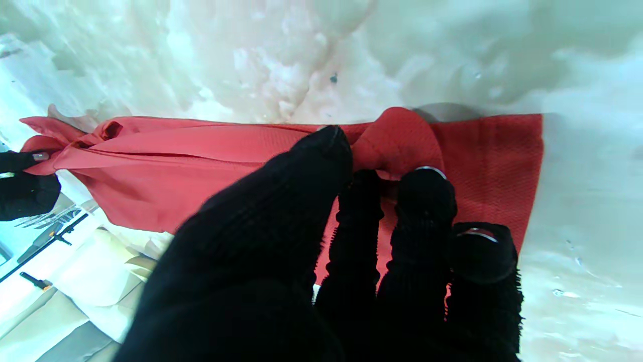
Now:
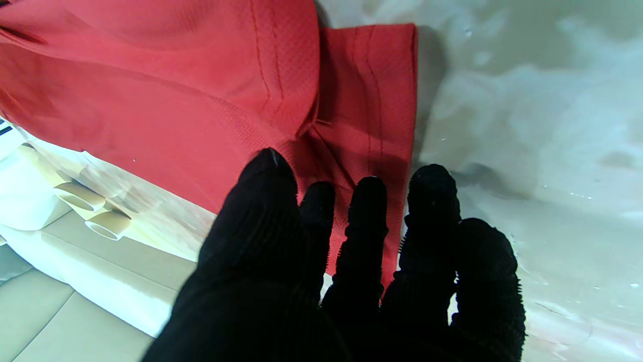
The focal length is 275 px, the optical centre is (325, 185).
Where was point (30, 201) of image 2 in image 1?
[106, 278]
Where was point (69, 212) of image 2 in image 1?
[139, 284]
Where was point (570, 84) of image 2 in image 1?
[578, 99]
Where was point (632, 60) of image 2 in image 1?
[627, 70]
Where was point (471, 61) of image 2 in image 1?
[484, 96]
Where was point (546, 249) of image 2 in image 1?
[608, 248]
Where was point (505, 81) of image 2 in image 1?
[519, 107]
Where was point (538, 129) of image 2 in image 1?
[562, 140]
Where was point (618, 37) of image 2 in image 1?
[607, 56]
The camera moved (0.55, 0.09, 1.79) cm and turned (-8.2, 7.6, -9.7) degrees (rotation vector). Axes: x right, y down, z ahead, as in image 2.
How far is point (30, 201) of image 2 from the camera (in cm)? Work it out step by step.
In image 1: (106, 278)
Lens distortion: small
Without the rotation = (106, 278) rotated by (8.2, -7.6, 9.7) degrees = (36, 201)
Parallax in x = 36 - 30 = 6 px, too small to triangulate
Depth: about 73.1 cm
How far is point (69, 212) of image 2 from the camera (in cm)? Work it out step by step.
In image 1: (139, 284)
Lens distortion: small
Without the rotation = (139, 284) rotated by (8.2, -7.6, 9.7) degrees = (76, 212)
Parallax in x = 76 - 69 = 7 px, too small to triangulate
Depth: about 71.9 cm
